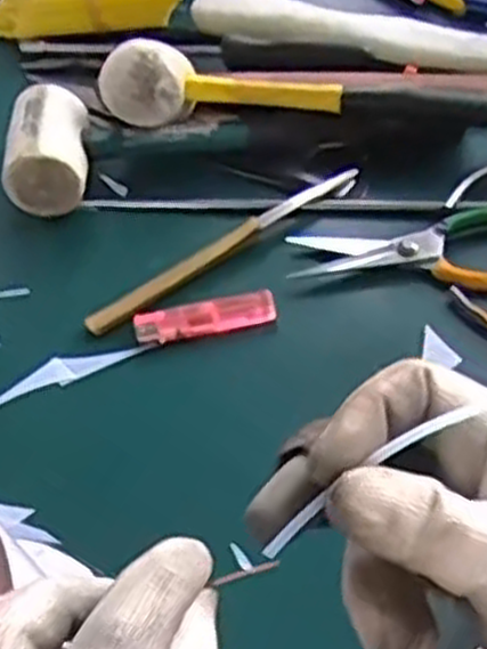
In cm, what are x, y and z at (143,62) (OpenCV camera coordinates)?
(-5.8, -15.6, 58.2)

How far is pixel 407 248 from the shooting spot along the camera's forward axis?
0.524m

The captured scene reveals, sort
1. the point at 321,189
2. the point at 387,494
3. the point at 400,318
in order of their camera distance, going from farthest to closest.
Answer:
the point at 321,189 → the point at 400,318 → the point at 387,494

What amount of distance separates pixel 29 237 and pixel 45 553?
0.233 m

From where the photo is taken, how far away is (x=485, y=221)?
0.534 meters

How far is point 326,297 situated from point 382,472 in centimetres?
27.5

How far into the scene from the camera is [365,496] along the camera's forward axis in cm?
24.1

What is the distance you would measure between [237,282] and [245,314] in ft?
0.079

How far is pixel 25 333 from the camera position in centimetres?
54.4

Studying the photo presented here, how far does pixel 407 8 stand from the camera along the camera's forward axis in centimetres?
69.7

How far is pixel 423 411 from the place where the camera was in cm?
25.7

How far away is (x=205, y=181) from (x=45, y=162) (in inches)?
3.83

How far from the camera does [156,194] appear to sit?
606mm

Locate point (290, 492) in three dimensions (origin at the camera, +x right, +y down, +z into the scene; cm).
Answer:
(1.3, 4.7, 25.2)

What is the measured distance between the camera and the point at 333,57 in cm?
65.4

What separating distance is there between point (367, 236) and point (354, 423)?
30.5cm

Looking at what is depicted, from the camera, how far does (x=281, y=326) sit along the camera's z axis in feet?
1.694

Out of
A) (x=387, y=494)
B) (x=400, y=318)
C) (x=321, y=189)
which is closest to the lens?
(x=387, y=494)

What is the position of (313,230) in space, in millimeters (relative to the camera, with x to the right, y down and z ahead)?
(43, -55, 552)

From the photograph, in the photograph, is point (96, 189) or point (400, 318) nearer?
point (400, 318)

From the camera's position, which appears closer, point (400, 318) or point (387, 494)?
point (387, 494)

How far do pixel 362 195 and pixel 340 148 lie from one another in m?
0.034
